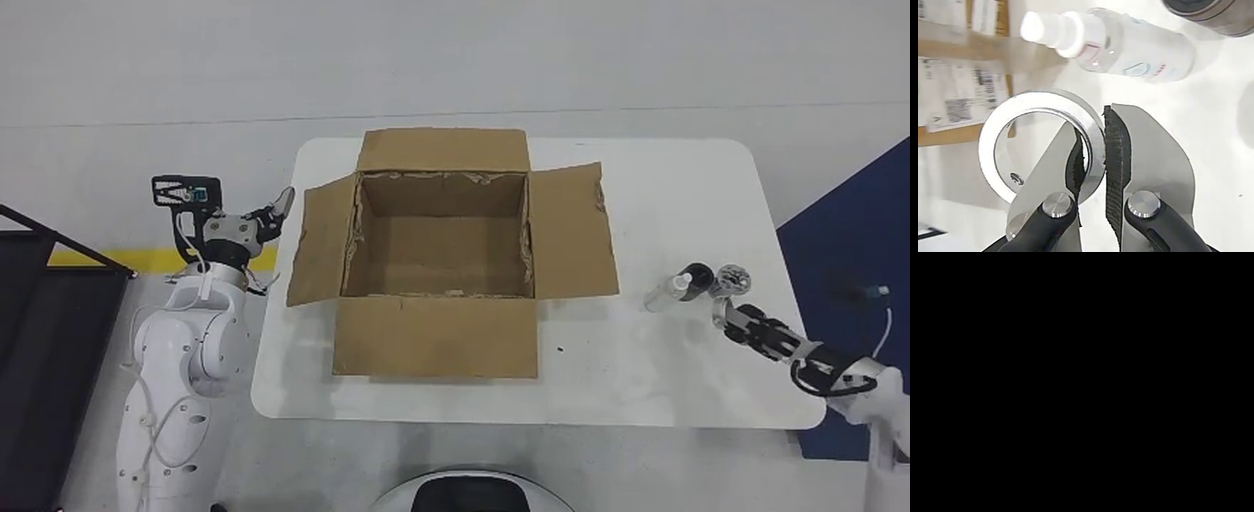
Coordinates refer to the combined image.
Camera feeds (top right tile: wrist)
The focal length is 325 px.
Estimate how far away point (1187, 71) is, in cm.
24.8
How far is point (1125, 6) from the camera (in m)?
0.301
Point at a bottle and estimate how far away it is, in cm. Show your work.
Pixel: (1118, 46)
Opposite edges: (1099, 73), (1117, 13)
Apparent size = sqrt((1117 - 1099)**2 + (73 - 13)**2) = 63 px
Real size ~ 3.7 cm
Distance from the camera = focal length * real size / apparent size = 325 * 3.7 / 63 = 19.1 cm
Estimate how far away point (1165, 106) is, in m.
0.274
